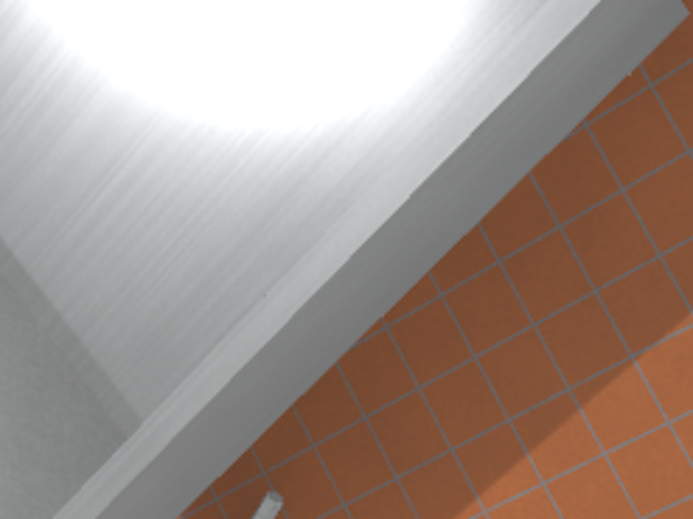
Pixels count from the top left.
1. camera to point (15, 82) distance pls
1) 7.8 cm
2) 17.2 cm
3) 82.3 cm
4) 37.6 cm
2
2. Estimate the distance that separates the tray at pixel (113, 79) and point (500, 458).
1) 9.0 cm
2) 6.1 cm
1
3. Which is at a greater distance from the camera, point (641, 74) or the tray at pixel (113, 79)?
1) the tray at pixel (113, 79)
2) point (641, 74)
1
